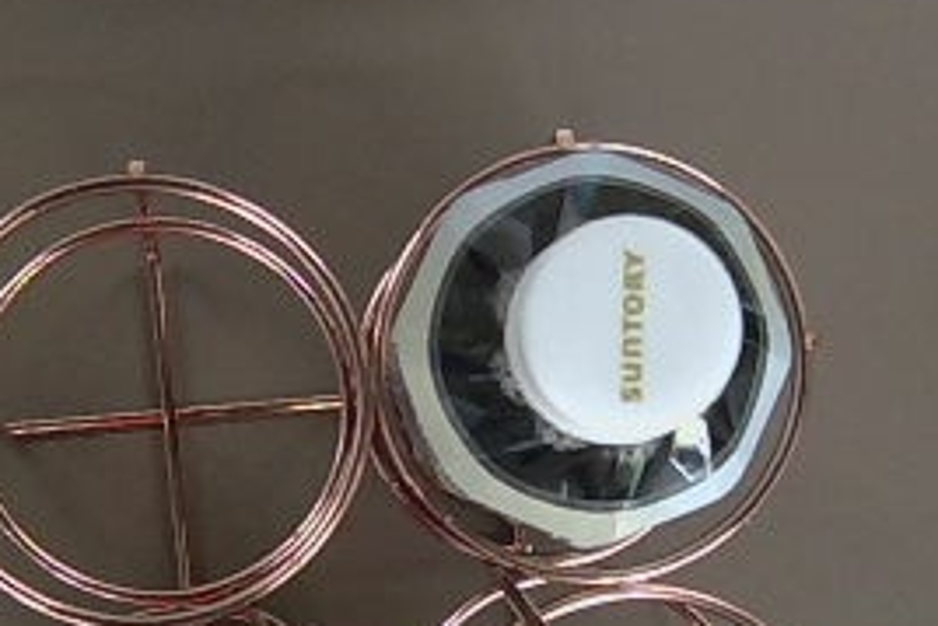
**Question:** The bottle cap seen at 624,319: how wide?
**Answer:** 0.031 m

